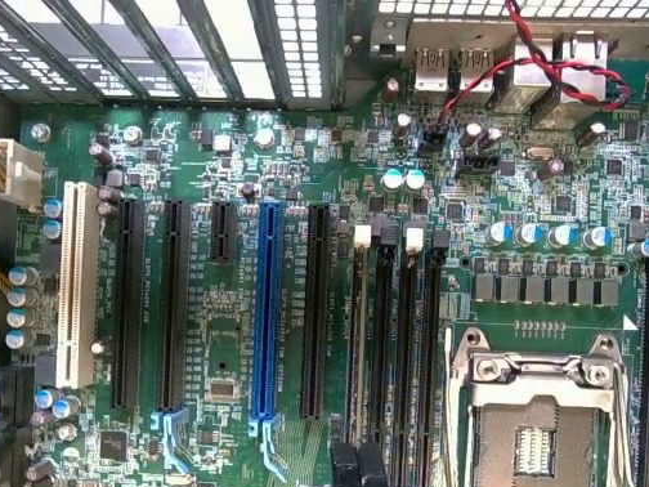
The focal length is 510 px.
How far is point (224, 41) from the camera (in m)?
0.169
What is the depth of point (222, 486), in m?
0.220
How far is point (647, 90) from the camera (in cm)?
21.0
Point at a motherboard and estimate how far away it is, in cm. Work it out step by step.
Position in the image: (256, 289)
Opposite edges: (8, 338), (644, 301)
Apparent size = √((644 - 8)² + (338 - 301)²) = 637 px
Real size ≈ 27.1 cm
Distance = focal length × real size / apparent size = 510 × 27.1 / 637 = 21.7 cm
